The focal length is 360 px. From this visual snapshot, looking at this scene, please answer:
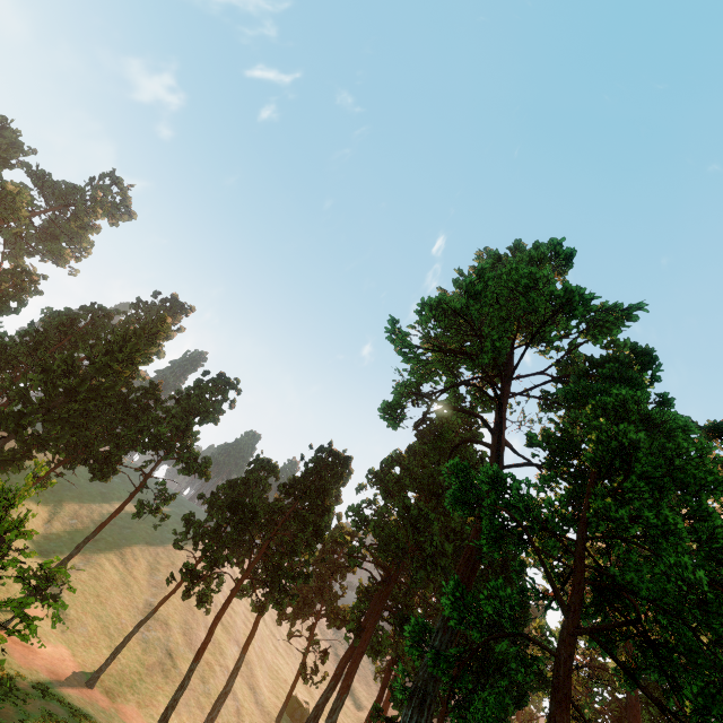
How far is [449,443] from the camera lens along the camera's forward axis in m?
38.0

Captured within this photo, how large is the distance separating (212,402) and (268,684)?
140 ft

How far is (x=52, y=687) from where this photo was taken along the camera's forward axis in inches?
997

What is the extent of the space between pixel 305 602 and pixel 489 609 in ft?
106

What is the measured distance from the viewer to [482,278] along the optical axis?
24625 millimetres

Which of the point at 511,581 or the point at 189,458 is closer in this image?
the point at 511,581

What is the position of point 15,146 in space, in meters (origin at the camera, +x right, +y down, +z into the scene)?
(-66.99, -41.63, 69.94)

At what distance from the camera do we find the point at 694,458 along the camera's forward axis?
1467 centimetres

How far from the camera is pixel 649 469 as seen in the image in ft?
48.2

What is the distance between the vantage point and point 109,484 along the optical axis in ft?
261

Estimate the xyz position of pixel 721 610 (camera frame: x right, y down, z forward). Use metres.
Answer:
(11.62, 8.05, 11.68)

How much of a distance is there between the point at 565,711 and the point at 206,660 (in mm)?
52811

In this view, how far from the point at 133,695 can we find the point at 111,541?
110ft

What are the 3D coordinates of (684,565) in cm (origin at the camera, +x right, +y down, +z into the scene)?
(933, 590, 1045)

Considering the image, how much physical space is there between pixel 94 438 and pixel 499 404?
44.2m

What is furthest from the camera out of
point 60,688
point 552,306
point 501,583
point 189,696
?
point 189,696

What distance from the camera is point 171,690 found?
38.1 meters

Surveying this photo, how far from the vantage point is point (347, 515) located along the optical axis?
33.6 meters

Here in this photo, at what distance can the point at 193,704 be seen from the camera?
127 feet

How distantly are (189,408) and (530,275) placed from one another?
4320cm

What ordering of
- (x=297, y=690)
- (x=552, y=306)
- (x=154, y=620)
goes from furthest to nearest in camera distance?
(x=297, y=690) → (x=154, y=620) → (x=552, y=306)

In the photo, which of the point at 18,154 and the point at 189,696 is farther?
the point at 18,154

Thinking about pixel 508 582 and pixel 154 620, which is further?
pixel 154 620
